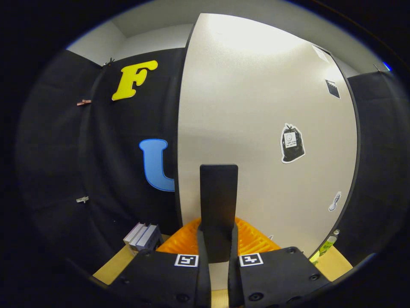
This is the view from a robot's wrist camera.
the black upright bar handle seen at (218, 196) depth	110 millimeters.
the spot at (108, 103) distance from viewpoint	662 millimeters.
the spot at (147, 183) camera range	667 millimeters.
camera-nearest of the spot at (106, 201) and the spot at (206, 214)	The spot at (206, 214).
